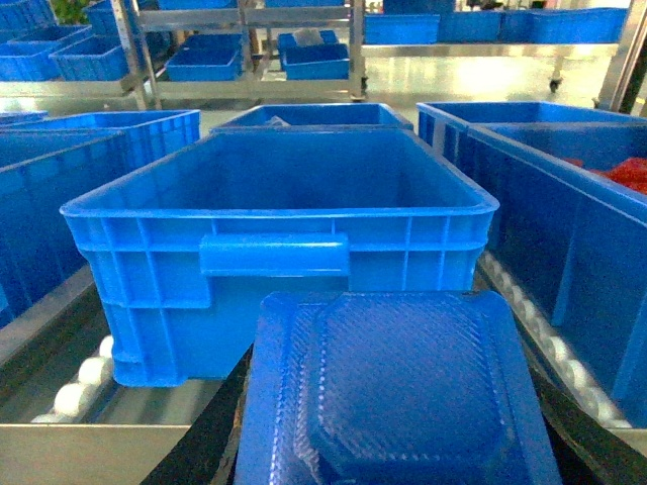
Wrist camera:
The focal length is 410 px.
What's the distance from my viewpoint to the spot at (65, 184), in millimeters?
Its depth is about 543 mm.
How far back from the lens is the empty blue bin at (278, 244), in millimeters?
It's roughly 271 mm from the lens.
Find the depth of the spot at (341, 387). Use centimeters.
Roughly 6.3 cm.
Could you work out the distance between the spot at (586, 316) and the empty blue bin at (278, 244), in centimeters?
roughly 29.8 cm
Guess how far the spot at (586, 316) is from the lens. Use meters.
Somewhere near 0.375 m.
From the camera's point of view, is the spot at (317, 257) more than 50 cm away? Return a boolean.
false
